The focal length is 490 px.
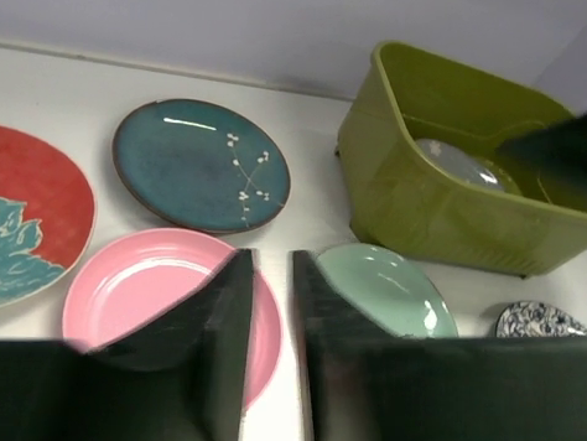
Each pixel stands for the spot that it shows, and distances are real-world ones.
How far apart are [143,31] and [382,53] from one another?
0.325m

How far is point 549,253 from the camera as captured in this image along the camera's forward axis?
2.071ft

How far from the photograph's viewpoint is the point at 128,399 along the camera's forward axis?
0.156 ft

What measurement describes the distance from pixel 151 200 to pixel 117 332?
0.492 ft

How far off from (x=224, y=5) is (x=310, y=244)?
1.143 feet

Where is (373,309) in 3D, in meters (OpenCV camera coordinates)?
(0.092, 0.102, 0.566)

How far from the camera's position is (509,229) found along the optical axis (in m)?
0.573

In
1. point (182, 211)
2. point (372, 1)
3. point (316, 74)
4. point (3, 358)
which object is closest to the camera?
point (3, 358)

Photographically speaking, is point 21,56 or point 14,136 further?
point 21,56

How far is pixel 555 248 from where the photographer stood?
2.037 ft

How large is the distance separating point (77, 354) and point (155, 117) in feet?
1.933

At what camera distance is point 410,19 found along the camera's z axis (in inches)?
29.79

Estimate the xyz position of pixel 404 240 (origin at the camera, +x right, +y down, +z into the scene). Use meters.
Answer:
(0.135, 0.025, 0.593)

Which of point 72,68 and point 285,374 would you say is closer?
point 285,374

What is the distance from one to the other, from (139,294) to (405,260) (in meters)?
0.323

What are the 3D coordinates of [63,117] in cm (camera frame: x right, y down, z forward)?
(-27.0, -12.1, 55.9)

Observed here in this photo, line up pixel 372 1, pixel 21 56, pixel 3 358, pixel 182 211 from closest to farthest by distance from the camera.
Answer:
1. pixel 3 358
2. pixel 182 211
3. pixel 21 56
4. pixel 372 1

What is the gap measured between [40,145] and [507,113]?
2.172 ft

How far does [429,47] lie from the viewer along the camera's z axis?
0.815 metres

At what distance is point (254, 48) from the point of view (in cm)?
72.1

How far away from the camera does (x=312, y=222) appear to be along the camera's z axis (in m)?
0.615

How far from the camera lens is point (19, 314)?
406mm

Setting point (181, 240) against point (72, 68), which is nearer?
point (181, 240)
